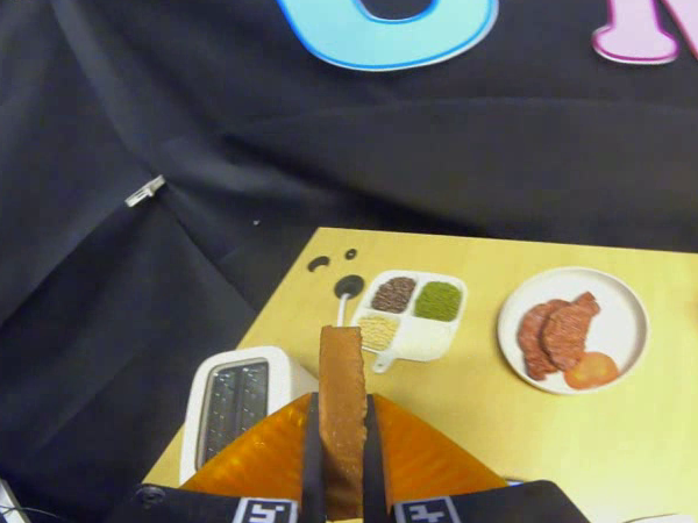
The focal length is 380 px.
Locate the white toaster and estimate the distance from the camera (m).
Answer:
[233, 406], 0.351 m

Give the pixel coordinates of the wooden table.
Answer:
[686, 434]

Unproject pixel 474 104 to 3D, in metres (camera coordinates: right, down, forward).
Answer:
(0.175, -0.251, 0.470)

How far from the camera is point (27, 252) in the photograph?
0.605 m

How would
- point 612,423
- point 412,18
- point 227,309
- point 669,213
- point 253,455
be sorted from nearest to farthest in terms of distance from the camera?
point 253,455 < point 612,423 < point 412,18 < point 669,213 < point 227,309

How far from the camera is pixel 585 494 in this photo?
279 mm

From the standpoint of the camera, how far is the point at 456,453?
9.9 centimetres

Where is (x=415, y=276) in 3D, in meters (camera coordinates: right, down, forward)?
(0.107, 0.027, 0.602)

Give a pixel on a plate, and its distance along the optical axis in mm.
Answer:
[622, 312], 415 mm

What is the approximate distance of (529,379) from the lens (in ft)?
1.314

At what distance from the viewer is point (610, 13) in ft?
0.879

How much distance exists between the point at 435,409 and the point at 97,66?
1.045 meters

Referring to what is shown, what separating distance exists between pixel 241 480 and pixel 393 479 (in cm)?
4.1

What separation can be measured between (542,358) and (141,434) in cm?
97.0

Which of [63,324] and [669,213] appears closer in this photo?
[669,213]

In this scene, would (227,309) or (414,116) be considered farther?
(227,309)

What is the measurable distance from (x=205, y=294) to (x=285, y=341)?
18.12 inches

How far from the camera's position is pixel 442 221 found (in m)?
0.695

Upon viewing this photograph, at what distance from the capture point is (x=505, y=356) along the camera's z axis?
436mm

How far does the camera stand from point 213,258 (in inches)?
39.41
